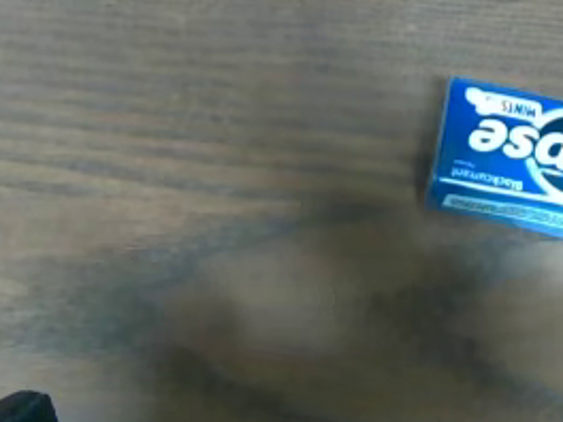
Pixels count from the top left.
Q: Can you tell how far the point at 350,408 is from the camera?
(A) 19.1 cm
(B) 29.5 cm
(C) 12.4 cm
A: A
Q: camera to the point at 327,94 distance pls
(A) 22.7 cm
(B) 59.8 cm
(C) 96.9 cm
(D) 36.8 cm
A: A
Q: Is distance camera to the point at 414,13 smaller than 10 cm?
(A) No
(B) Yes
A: A
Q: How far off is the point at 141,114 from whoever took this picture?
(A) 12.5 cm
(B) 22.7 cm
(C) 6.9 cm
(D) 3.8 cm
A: B
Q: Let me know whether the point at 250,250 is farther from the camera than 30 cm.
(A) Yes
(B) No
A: B
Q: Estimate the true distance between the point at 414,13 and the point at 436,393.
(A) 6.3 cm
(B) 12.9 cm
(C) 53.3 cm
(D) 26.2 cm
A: B
